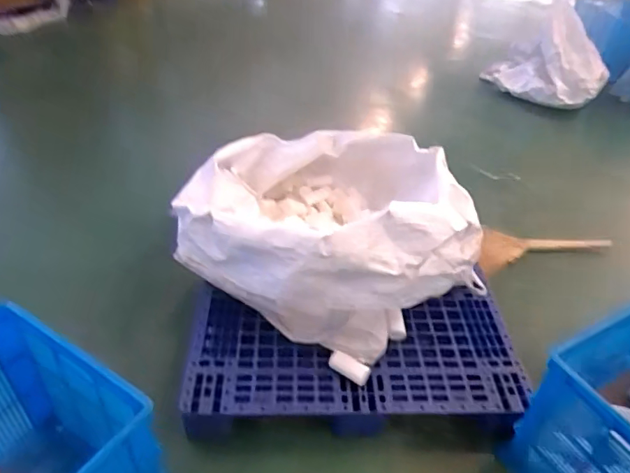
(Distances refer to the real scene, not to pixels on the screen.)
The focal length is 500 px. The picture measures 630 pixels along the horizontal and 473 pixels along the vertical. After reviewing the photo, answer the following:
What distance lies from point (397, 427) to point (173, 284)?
1710 mm

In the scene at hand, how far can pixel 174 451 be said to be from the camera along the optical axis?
5.222 feet

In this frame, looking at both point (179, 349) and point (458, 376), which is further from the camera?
point (179, 349)

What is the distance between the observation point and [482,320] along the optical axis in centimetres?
177.2

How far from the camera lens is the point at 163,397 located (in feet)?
8.169

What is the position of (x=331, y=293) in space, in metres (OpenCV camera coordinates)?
(0.048, 0.163, 1.451)

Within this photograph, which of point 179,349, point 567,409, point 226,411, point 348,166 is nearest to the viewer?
point 567,409

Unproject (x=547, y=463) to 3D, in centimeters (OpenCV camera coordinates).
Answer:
(64.8, 63.2, 139.2)

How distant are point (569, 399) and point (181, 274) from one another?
6.975 feet

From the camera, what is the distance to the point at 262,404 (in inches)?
57.97

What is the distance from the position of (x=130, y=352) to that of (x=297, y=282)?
1.537 m

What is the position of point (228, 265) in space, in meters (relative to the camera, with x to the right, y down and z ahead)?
(-0.268, 0.090, 1.557)

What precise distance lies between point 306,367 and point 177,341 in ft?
4.308

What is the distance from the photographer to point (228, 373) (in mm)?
1558

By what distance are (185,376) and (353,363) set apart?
0.522 metres

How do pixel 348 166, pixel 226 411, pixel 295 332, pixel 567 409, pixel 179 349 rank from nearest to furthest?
pixel 567 409, pixel 226 411, pixel 295 332, pixel 348 166, pixel 179 349

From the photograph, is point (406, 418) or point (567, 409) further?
point (406, 418)

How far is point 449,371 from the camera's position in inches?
63.04

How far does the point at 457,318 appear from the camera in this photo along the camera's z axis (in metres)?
1.770

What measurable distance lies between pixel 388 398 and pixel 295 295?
0.420m

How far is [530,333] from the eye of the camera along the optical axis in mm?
1929

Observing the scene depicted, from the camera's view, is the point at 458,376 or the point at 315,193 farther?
the point at 315,193

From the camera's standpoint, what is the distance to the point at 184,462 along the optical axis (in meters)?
1.559
